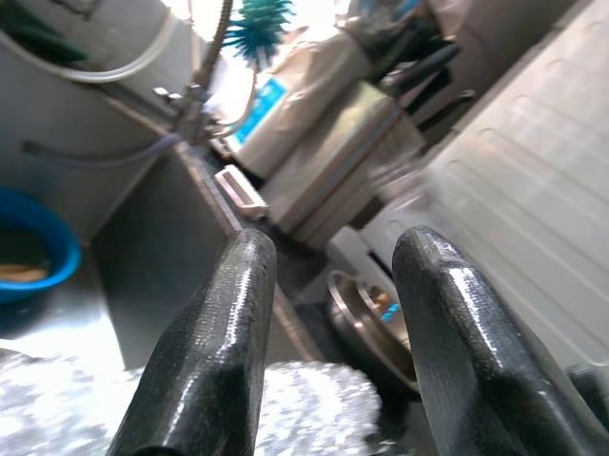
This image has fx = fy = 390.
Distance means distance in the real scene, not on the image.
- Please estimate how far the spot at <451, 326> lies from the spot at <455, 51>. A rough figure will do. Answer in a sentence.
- Measured in 3D, the distance from the spot at <451, 326> to the spot at <455, 51> is 19 inches.
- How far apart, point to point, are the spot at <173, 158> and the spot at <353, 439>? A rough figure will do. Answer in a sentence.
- Measured in 3D, the distance from the spot at <173, 158> to the spot at <353, 439> is 16 inches.
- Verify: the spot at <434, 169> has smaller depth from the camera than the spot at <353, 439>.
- No.
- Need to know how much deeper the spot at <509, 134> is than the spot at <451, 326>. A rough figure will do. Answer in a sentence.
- With the spot at <451, 326> set to zero depth, the spot at <509, 134> sits at 23 inches.
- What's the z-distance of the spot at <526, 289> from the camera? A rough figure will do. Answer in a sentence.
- The range from the camera to the spot at <526, 289> is 24 inches.
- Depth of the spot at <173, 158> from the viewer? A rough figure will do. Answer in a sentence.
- Relative to the camera, the spot at <173, 158> sits at a depth of 20 inches.
